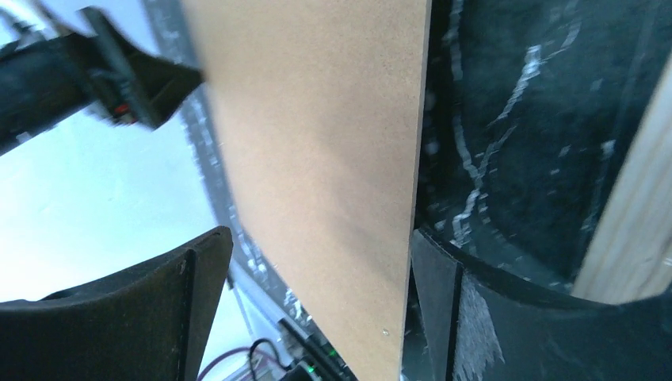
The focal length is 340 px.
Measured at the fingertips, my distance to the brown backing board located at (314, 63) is 106mm.
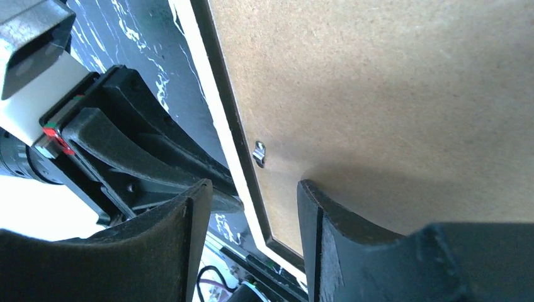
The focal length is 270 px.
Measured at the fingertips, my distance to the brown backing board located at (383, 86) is 83mm.
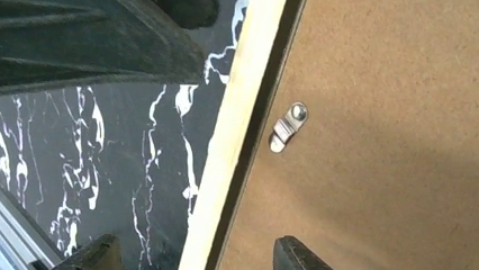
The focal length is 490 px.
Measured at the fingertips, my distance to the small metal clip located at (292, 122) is 60mm.
